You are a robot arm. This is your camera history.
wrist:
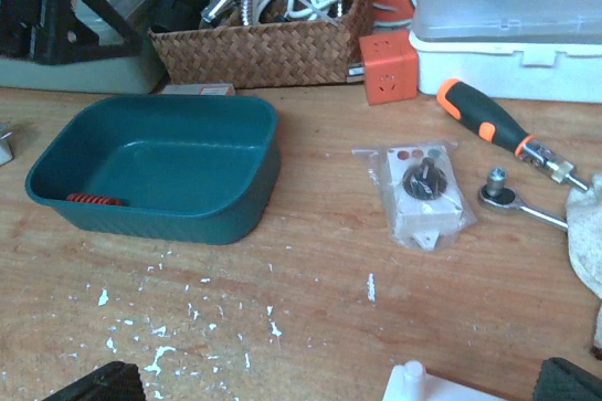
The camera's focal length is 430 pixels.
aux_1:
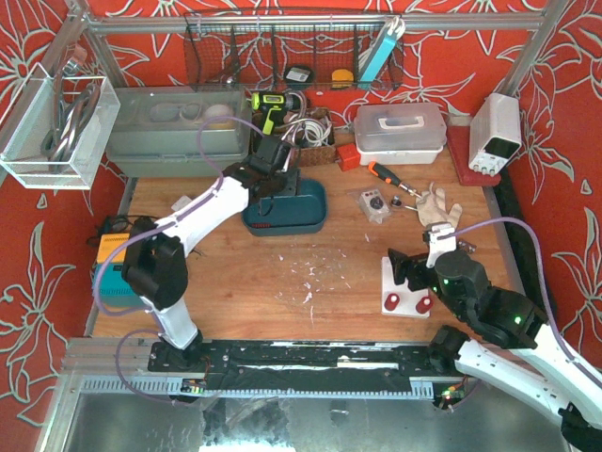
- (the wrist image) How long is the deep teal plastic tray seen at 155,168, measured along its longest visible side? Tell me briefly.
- Around 9.9 inches long.
